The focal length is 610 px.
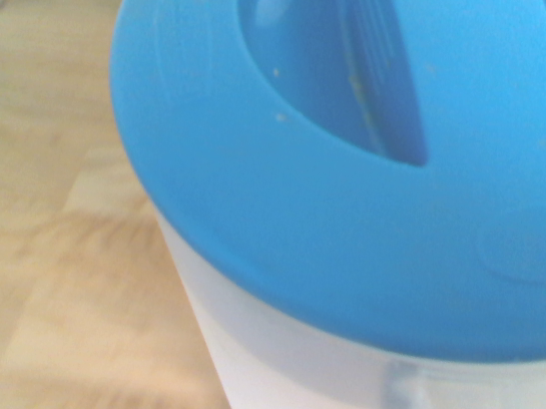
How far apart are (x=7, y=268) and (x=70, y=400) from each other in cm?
8.5

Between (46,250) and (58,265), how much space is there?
0.041 ft

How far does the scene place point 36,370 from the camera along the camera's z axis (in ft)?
1.046

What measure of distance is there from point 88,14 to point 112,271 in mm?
201

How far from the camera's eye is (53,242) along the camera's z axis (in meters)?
0.353

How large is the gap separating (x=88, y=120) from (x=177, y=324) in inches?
5.89

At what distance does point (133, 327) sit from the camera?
32.9 centimetres

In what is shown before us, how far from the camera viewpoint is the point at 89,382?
31.6 centimetres

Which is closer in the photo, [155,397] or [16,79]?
[155,397]

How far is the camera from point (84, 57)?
1.371 ft

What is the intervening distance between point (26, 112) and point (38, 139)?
0.079ft

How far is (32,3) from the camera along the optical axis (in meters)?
0.443

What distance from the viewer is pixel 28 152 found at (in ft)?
1.251

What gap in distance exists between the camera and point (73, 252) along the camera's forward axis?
349 millimetres

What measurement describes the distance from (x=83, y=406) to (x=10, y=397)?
37 millimetres

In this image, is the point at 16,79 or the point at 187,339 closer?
the point at 187,339

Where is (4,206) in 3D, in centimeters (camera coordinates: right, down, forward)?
(-15.7, 0.1, 36.4)

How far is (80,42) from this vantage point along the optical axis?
424 mm

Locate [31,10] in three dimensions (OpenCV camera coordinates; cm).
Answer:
(-17.2, -13.9, 43.9)

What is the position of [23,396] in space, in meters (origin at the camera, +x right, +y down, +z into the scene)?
(-0.125, 0.096, 0.313)
